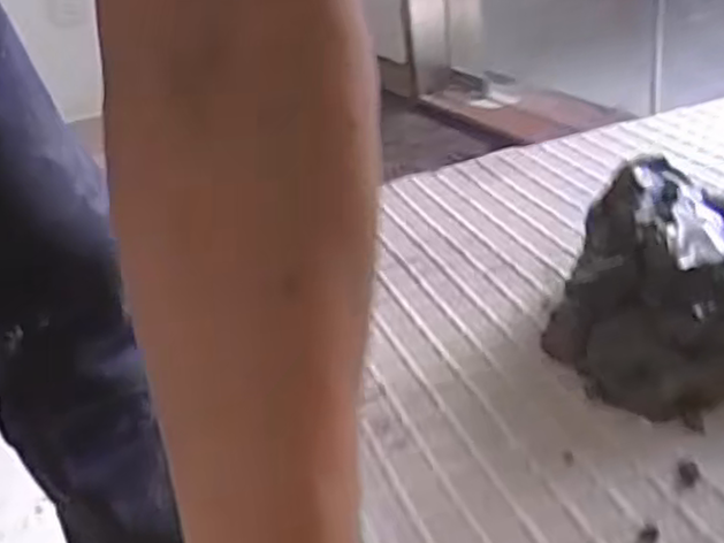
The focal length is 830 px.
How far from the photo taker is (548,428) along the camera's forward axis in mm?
536

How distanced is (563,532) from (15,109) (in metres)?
0.40

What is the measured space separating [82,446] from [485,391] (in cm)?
29.2

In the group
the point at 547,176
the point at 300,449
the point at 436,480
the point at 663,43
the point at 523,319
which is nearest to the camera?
the point at 300,449

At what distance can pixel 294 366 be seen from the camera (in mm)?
267

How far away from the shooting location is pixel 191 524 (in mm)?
276

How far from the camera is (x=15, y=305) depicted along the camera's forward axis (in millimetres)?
526

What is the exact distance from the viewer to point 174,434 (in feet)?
0.91

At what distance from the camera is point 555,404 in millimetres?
557

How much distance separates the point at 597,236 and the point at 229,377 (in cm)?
41.7

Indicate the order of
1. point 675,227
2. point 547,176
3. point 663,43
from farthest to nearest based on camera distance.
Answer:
1. point 663,43
2. point 547,176
3. point 675,227

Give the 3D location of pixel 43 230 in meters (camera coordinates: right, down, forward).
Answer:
(-0.190, -0.024, 0.508)

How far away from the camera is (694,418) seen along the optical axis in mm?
520

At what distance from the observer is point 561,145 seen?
985 millimetres

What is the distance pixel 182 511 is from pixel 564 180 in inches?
28.25

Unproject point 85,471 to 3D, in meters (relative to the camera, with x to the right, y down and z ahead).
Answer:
(-0.201, 0.146, 0.618)

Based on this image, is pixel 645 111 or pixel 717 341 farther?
pixel 645 111

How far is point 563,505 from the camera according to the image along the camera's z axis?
477 millimetres

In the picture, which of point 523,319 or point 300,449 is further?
point 523,319

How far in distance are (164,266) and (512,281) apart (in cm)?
47.6

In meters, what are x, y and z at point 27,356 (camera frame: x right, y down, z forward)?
(-0.219, 0.055, 0.557)

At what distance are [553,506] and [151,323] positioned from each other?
29.1 centimetres

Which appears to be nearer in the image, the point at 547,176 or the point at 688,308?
the point at 688,308
